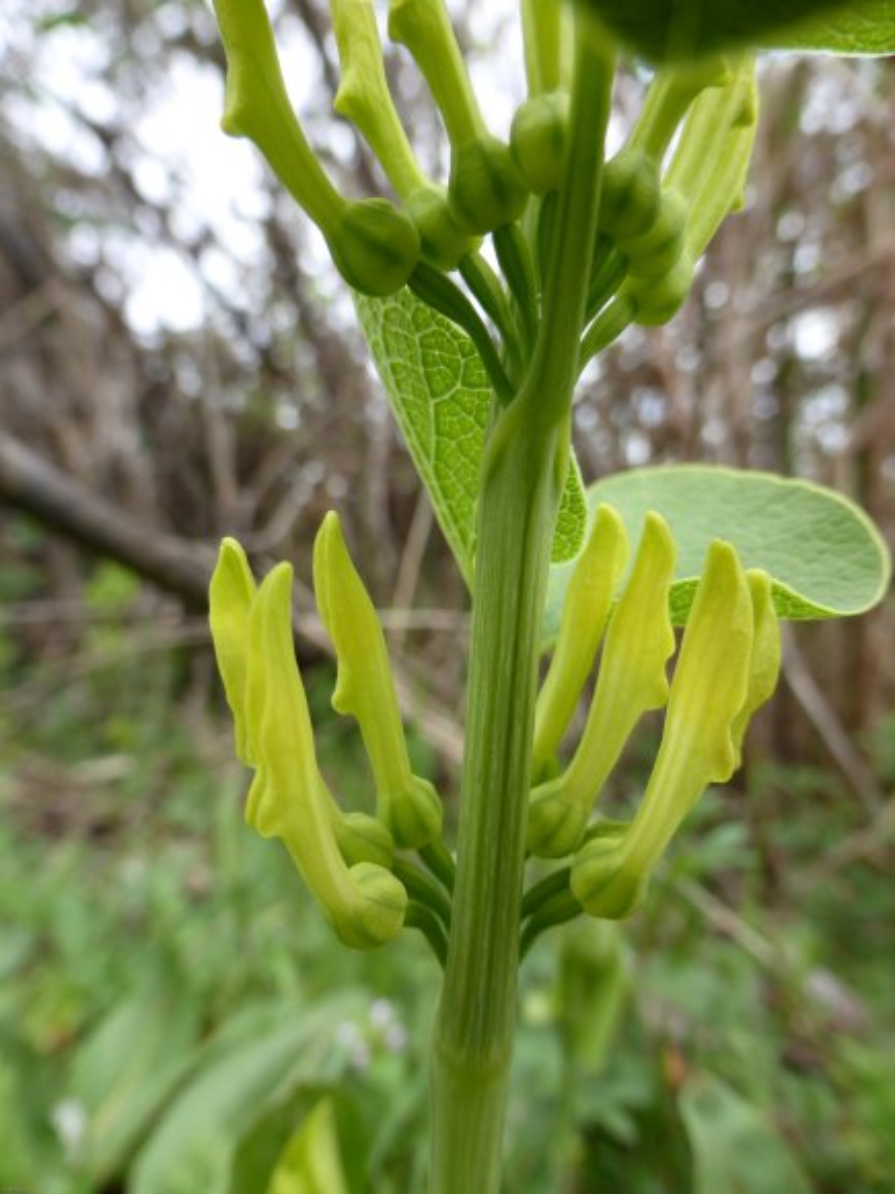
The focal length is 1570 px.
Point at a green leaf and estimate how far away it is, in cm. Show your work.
Position in the image: (760, 532)
Edge pixels: (591, 511), (887, 556)
Apparent span = √((887 − 591)² + (556 − 511)²) = 299 px
True span ≈ 2.4 cm
Depth = focal length × true span / apparent span = 1570 × 2.4 / 299 = 12.6 cm
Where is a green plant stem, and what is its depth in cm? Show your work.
Position in the image: (513, 688)
Edge pixels: (455, 1190), (587, 46)
Apparent span = √((587 − 455)² + (1190 − 46)²) = 1152 px
True span ≈ 7.8 cm
Depth = focal length × true span / apparent span = 1570 × 7.8 / 1152 = 10.6 cm
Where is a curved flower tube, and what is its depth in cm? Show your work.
Position in the image: (690, 729)
Edge pixels: (607, 915), (760, 577)
Apparent span = √((760 − 607)² + (915 − 577)²) = 371 px
True span ≈ 2.6 cm
Depth = focal length × true span / apparent span = 1570 × 2.6 / 371 = 11.0 cm
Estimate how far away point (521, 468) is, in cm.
10.7
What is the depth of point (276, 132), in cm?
11.3
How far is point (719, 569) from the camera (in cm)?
10.7
